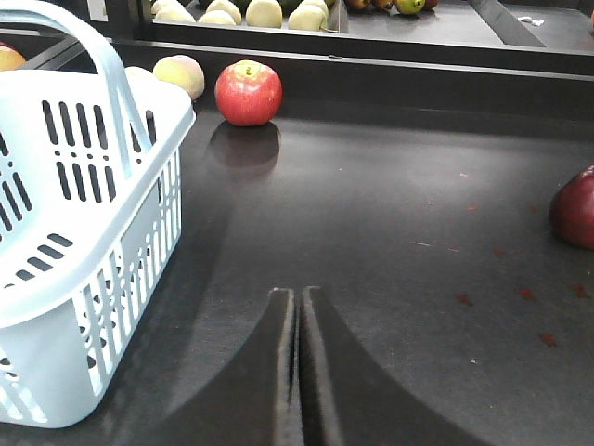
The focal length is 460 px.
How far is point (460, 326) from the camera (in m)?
0.402
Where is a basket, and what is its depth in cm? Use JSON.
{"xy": [108, 208], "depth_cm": 27.0}
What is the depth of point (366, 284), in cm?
43.9
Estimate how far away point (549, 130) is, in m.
0.731
